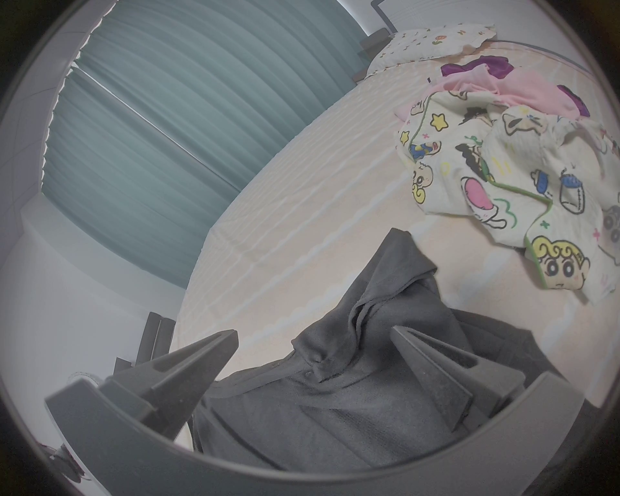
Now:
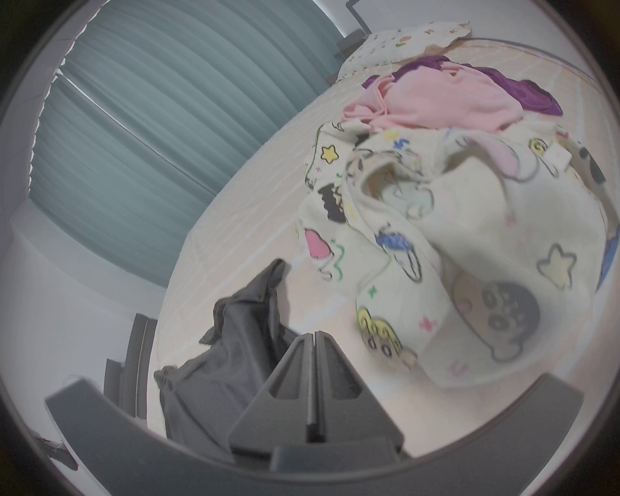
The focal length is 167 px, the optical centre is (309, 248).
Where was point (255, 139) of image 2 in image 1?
[280, 135]
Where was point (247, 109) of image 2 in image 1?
[273, 104]
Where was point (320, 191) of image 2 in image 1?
[457, 148]
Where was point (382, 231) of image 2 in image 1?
moved
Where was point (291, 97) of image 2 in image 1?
[317, 93]
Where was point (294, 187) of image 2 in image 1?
[374, 162]
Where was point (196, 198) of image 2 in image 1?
[218, 194]
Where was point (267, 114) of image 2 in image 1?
[294, 109]
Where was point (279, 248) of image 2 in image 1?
[383, 219]
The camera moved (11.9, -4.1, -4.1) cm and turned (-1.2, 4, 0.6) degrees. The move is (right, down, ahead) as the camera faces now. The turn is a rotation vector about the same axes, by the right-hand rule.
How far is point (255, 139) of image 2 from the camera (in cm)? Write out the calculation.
Same point in image 1: (280, 135)
Lens distortion: too large to triangulate
Depth ≈ 116.0 cm
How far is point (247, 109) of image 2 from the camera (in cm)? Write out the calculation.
Same point in image 1: (273, 104)
Lens distortion: too large to triangulate
Depth ≈ 98.9 cm
